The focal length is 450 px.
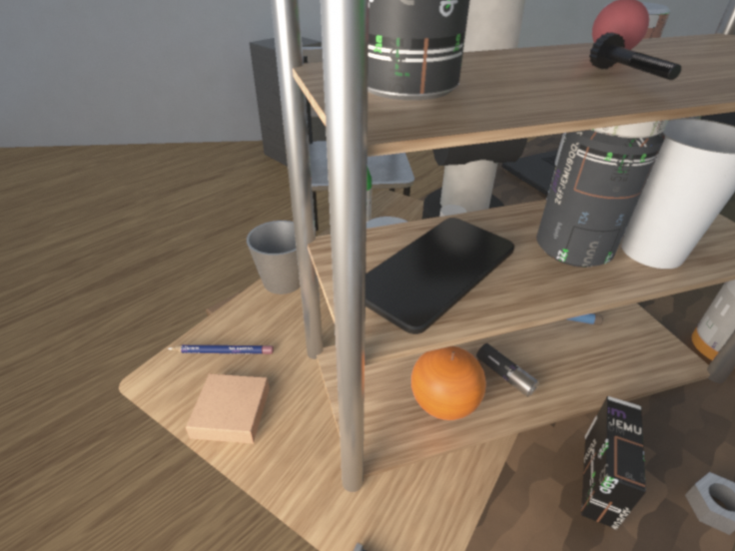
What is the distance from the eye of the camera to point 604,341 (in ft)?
1.836

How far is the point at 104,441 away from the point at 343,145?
1.510 m

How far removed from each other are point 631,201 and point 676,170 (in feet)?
0.125

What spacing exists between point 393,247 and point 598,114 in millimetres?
213

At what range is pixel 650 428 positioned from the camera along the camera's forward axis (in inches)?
18.68

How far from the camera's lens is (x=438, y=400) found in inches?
17.07

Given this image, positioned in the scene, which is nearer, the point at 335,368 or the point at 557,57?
the point at 557,57

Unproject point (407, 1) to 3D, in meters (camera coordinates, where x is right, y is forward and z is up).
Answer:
(0.022, 0.242, 0.147)

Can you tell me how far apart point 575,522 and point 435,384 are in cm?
16.4

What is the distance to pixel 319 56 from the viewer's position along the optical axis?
70.41 inches

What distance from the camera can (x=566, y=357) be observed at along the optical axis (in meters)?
0.539

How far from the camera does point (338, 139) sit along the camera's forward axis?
0.209 meters

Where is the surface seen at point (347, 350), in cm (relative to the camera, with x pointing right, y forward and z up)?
(-1.3, 29.9, -4.9)

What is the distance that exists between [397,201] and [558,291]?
48.8cm

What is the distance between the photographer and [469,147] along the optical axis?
0.641 meters

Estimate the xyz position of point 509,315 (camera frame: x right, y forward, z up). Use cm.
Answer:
(11.2, 36.1, -3.2)

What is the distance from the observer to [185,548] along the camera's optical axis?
1.147 metres

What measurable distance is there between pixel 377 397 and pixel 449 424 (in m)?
0.079

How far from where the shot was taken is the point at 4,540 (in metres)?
1.152
